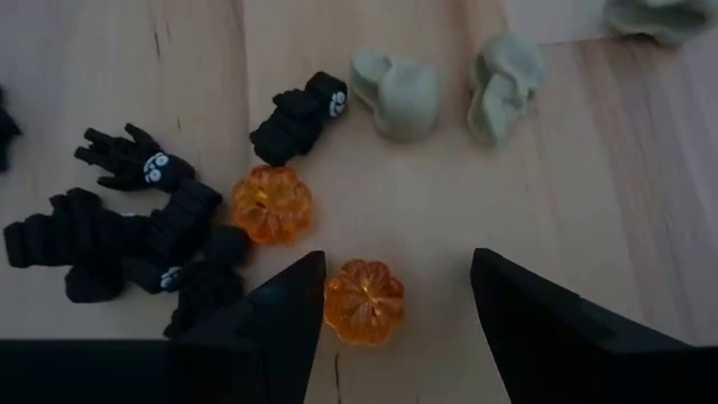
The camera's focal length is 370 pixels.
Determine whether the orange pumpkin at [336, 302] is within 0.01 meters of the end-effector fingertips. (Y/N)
N.
